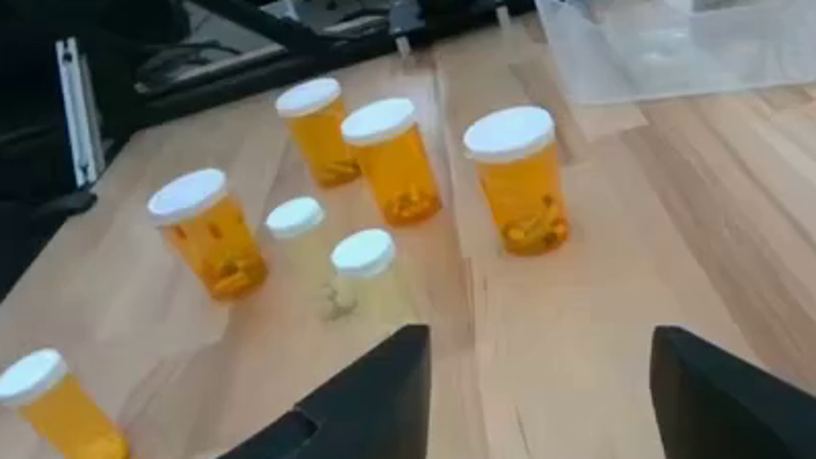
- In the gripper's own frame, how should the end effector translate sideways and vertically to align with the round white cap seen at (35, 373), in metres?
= left by 0.20, down by 0.09
